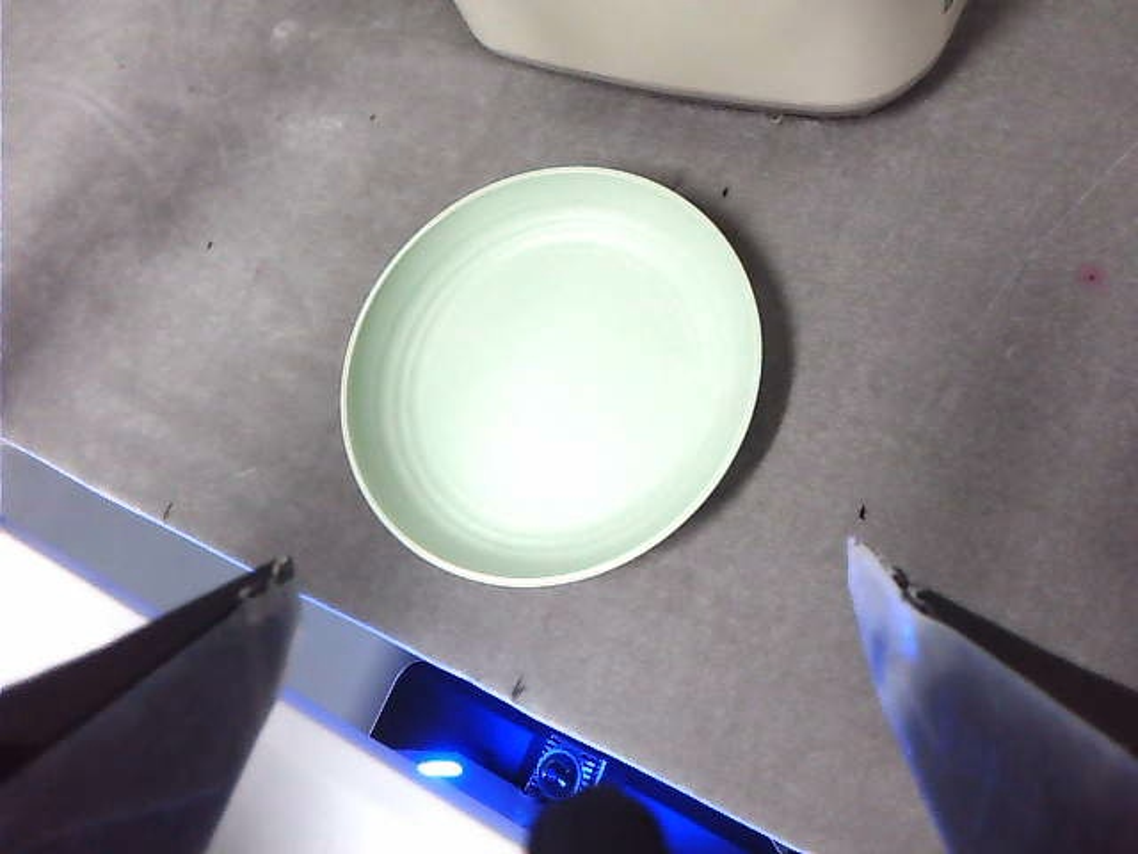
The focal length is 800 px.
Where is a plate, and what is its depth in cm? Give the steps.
Position in the image: (555, 356)
Edges: (394, 533), (709, 219)
Size in the image = sqrt((709 - 394)^2 + (533 - 219)^2) = 445 px
Physical size ≈ 19.8 cm
Depth = focal length * physical size / size in the image = 800 * 19.8 / 445 = 35.6 cm
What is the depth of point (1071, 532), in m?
0.303
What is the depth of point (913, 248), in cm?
35.2
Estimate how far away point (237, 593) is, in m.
0.110
